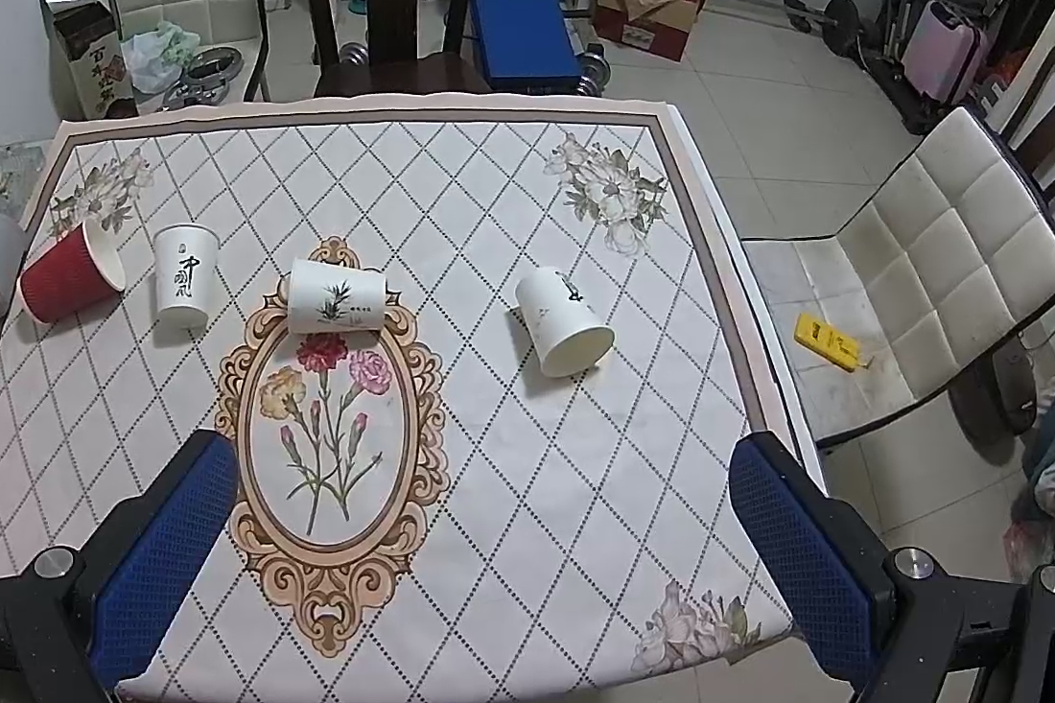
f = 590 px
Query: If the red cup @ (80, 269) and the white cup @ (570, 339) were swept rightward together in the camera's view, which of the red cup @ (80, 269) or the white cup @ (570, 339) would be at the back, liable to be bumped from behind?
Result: The red cup.
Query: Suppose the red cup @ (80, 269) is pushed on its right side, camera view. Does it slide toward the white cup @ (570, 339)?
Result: No.
